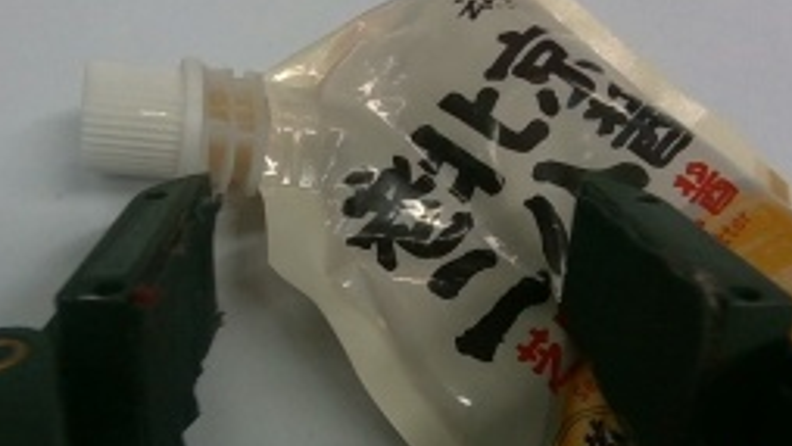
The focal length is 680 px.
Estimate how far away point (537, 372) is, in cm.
9.4
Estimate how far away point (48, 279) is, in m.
0.11
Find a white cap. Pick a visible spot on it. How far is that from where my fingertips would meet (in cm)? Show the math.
Where the fingertips would meet: pixel (388, 254), depth ≈ 11.4 cm
White cap: pixel (144, 113), depth ≈ 10.9 cm
Ahead = object depth - fingertip depth = 10.9 - 11.4 = -0.5 cm
Right of the fingertips ≈ -3.9 cm
Down from the fingertips ≈ -2.3 cm
Total distance = sqrt(ahead^2 + right^2 + down^2) = sqrt((-0.5)^2 + (-3.9)^2 + (-2.3)^2) = 4.6 cm
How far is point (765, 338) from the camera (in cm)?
6.4
